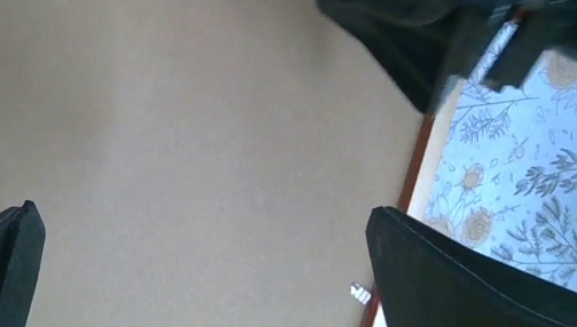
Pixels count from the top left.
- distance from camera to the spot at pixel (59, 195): 0.275 metres
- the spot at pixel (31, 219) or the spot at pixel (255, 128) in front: the spot at pixel (31, 219)
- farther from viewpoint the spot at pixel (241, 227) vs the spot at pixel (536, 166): the spot at pixel (536, 166)
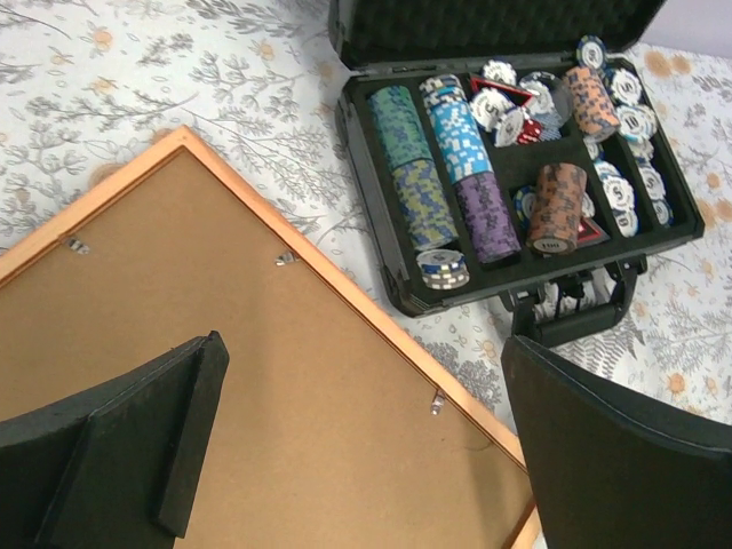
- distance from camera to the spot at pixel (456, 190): 0.411 metres
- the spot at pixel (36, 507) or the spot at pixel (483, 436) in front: the spot at pixel (36, 507)
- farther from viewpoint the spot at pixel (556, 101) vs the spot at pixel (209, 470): the spot at pixel (556, 101)
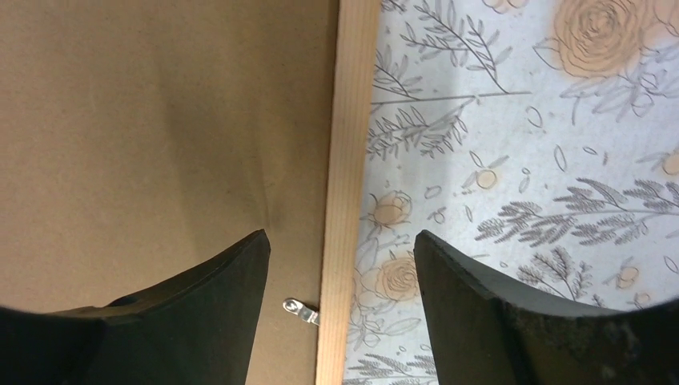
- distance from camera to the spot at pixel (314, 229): 0.169 metres
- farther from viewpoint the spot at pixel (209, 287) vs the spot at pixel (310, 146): the spot at pixel (310, 146)
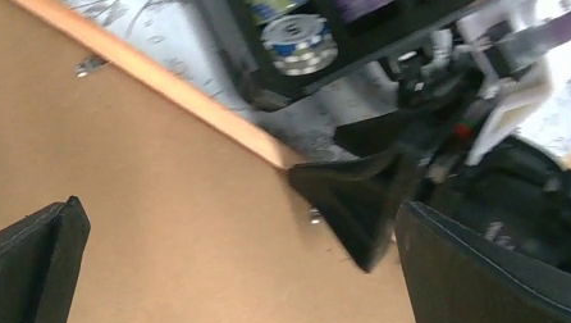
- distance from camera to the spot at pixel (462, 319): 0.108 metres
